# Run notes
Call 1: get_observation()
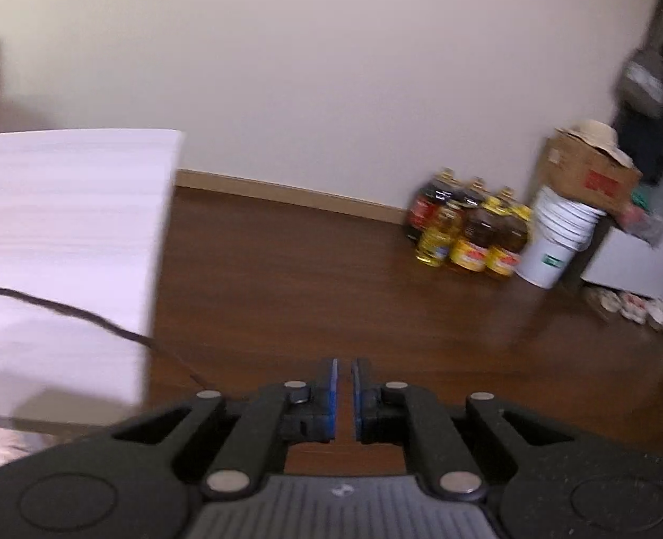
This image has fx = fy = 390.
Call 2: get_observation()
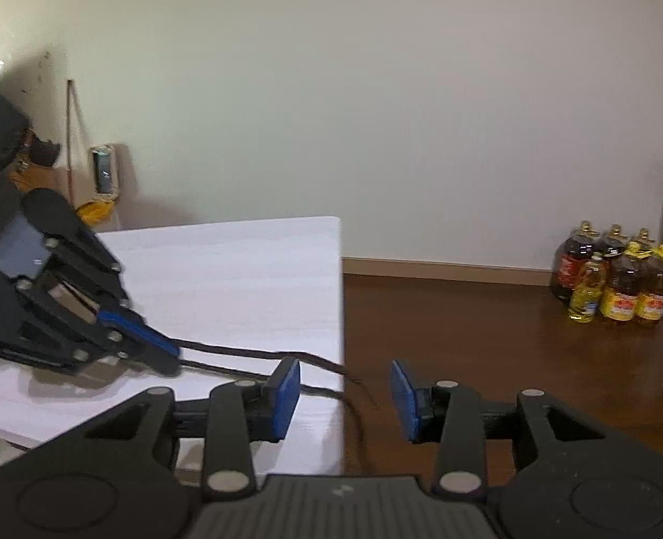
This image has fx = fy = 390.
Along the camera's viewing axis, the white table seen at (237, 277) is 0.38 m out.
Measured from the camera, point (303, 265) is 0.39 m away.
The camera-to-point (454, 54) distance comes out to 1.25 m.
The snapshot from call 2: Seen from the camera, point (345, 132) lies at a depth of 1.48 m.
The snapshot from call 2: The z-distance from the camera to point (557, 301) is 1.46 m.
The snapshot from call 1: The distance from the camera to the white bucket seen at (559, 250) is 1.54 m.
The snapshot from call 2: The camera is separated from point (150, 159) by 1.68 m.
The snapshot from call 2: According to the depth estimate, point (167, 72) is 1.49 m from the camera.
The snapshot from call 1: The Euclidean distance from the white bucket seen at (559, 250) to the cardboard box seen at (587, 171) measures 0.39 m.
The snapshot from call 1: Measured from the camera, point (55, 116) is 1.34 m away.
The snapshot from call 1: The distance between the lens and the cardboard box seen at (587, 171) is 1.30 m.
